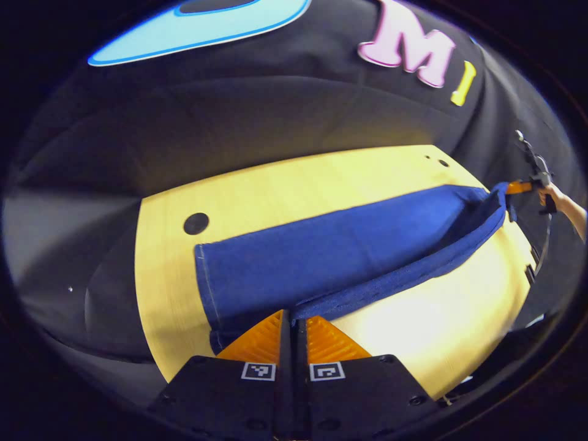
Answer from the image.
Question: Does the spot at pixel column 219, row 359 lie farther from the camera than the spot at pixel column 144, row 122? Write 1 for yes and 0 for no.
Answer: 0

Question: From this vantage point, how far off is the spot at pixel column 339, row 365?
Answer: 0.060 m

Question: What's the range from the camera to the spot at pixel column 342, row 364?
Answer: 0.061 m

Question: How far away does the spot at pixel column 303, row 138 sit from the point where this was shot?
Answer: 0.395 m

